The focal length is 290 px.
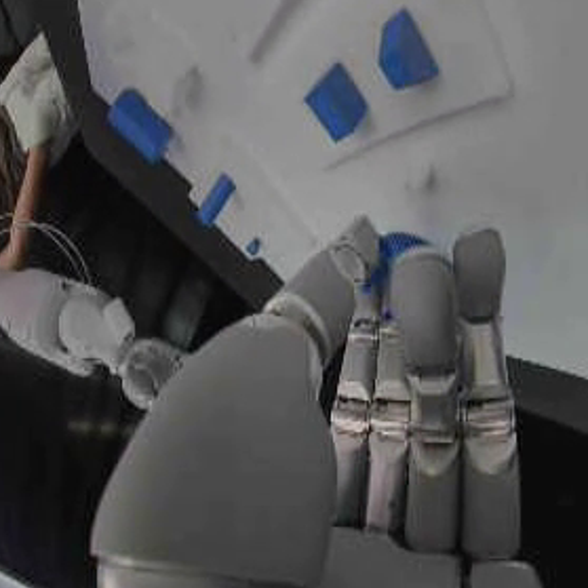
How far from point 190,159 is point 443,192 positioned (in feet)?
0.819

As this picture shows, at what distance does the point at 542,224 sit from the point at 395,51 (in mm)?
94

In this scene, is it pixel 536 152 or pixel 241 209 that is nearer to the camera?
pixel 536 152

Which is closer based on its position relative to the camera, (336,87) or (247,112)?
(336,87)

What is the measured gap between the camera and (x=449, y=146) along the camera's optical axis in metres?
0.114

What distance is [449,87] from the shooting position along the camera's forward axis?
0.088 metres

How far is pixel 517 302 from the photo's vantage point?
0.481 ft

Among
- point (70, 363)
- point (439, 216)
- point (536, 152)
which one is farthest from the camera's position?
point (70, 363)

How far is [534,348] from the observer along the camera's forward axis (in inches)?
6.17

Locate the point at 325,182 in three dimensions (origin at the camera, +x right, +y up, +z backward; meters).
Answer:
(0.021, 0.062, -0.194)

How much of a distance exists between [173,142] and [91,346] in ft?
0.875

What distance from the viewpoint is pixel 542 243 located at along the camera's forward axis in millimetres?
109

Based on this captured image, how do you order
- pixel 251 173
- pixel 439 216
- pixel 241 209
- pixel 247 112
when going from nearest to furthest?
pixel 439 216, pixel 247 112, pixel 251 173, pixel 241 209

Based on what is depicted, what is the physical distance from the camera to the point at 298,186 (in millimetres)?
217

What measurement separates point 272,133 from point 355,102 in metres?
0.080

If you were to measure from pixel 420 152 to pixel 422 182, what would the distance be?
14 millimetres

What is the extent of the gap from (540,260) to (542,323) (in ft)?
0.153

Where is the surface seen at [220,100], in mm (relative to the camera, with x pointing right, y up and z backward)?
(-52, 111, -187)

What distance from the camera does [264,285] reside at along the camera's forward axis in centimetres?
53.3

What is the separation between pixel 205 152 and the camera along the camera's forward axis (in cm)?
25.9

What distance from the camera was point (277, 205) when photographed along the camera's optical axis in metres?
0.240

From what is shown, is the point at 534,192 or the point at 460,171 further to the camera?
the point at 460,171

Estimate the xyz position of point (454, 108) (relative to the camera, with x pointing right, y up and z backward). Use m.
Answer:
(0.059, 0.059, -0.093)
